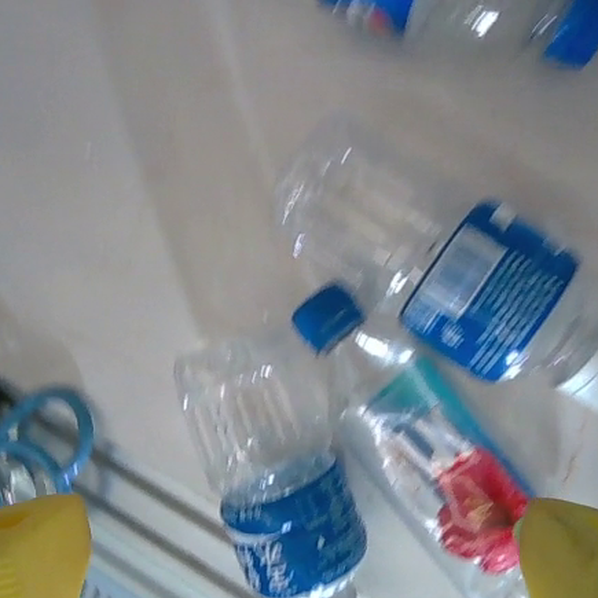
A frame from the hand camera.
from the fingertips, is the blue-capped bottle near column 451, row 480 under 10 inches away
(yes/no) Yes.
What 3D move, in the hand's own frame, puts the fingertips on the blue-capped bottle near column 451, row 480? Right 2.4 inches; down 3.1 inches; forward 3.9 inches.
